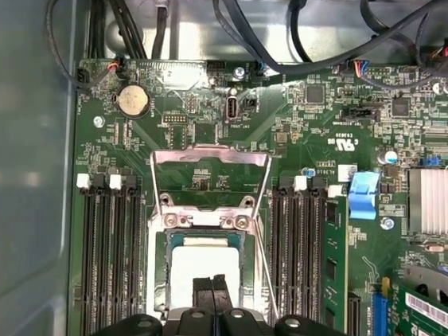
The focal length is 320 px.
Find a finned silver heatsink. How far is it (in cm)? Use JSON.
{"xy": [427, 182], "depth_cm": 20.0}
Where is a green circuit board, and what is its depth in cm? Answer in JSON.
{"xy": [325, 122], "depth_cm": 21.2}
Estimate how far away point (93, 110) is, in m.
0.215
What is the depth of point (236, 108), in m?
0.198
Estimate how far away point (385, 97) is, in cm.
21.2
